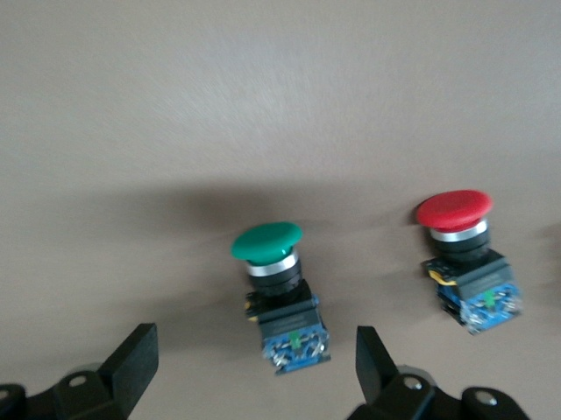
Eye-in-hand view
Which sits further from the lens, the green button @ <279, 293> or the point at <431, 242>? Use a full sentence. Checking the point at <431, 242> against the green button @ <279, 293>, the farther from the camera turns out to be the point at <431, 242>.
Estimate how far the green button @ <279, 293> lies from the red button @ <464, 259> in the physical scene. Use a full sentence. The distance separating the red button @ <464, 259> and the green button @ <279, 293> is roughly 4.2 in.
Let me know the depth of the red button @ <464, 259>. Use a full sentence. Looking through the camera, the red button @ <464, 259> is about 7.5 in away.
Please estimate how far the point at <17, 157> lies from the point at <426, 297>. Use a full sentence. From the point at <17, 157> to the point at <426, 297> it is 10.0 in.
